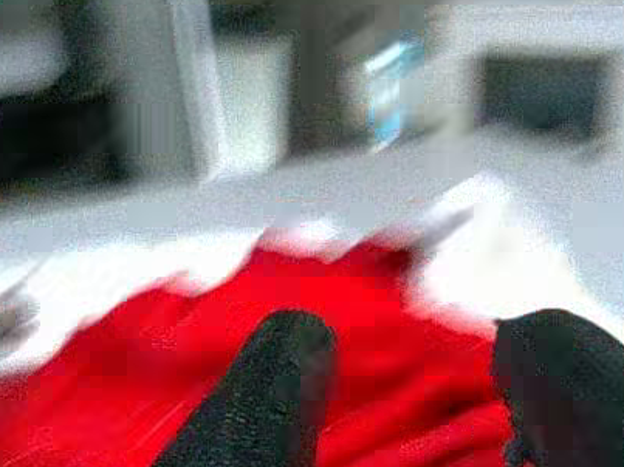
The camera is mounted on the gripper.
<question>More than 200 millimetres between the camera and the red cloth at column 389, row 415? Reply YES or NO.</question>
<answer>NO.</answer>
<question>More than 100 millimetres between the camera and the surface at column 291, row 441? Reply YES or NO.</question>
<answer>NO.</answer>
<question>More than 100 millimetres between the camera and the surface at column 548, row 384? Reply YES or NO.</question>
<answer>NO.</answer>
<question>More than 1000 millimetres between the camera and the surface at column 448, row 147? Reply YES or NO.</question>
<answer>NO.</answer>
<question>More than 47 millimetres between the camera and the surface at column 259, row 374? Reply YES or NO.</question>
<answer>YES.</answer>
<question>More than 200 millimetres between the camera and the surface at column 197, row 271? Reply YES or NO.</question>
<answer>YES.</answer>
